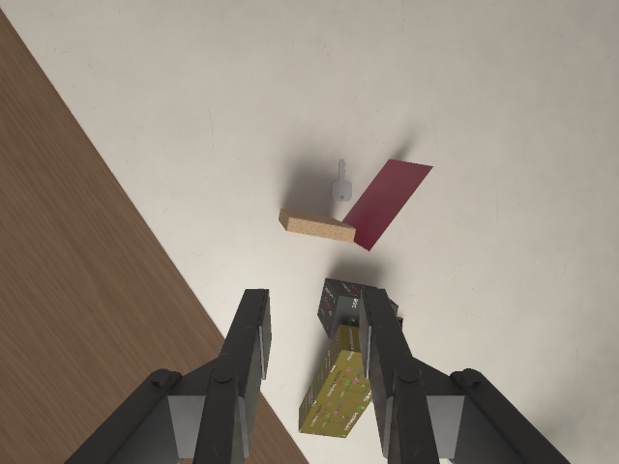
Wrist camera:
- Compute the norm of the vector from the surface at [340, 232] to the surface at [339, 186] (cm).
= 10.5
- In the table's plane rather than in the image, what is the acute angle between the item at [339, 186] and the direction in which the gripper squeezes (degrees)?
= 89
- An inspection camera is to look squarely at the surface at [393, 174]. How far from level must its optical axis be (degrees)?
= 12
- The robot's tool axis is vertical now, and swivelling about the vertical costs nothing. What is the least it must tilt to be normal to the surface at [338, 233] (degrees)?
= 0
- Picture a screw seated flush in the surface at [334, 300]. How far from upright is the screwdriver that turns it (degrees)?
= 89
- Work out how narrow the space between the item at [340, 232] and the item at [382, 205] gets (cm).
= 0.5
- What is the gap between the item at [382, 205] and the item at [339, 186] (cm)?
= 0.8
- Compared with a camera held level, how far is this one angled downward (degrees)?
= 79
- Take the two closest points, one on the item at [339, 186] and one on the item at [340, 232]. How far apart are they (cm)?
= 1.9
